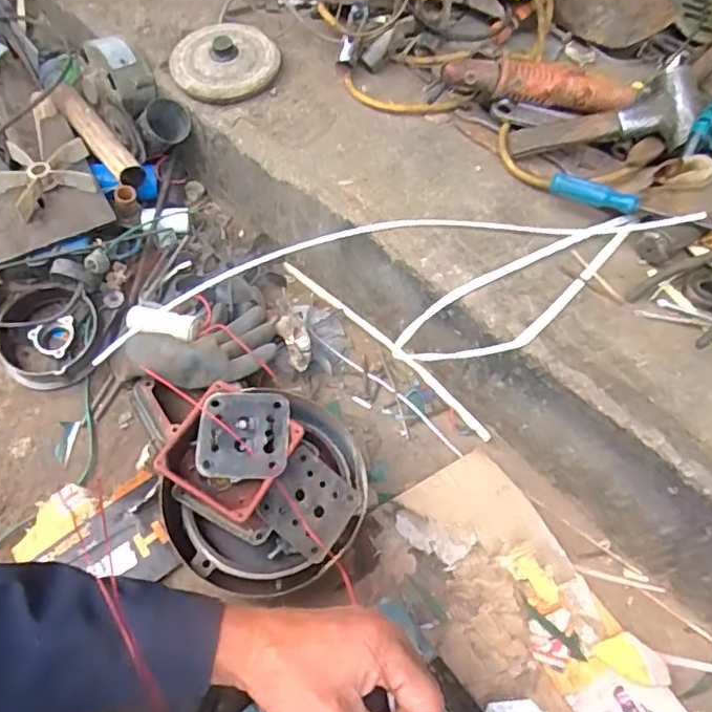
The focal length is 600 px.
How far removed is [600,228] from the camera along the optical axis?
66.3cm

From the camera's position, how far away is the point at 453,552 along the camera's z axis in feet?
2.08

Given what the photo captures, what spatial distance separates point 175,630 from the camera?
0.36 meters

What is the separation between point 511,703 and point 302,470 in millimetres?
288

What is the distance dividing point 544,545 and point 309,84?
63.7 centimetres

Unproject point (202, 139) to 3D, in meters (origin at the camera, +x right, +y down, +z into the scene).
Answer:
(-0.214, -0.303, 0.810)

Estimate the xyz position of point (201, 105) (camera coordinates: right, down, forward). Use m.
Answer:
(-0.208, -0.339, 0.780)

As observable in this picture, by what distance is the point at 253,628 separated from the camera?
0.36 m

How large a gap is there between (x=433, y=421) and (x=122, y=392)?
381 mm

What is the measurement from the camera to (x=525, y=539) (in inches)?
25.24

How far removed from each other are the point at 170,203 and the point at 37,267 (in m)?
0.20

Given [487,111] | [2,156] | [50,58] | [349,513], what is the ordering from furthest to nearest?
[50,58], [2,156], [487,111], [349,513]

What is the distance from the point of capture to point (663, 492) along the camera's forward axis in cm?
56.3

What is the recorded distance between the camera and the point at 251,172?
771 millimetres

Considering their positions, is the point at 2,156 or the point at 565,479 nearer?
the point at 565,479

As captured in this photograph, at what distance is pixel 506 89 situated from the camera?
69.5 cm

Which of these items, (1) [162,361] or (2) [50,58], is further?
(2) [50,58]

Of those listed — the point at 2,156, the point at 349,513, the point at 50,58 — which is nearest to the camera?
the point at 349,513

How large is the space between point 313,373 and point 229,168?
0.31 meters

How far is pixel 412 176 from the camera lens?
0.69 meters

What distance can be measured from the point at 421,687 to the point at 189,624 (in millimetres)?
143

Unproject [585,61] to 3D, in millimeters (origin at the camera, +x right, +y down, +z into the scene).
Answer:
(315, -406, 826)

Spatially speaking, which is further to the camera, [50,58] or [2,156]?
[50,58]
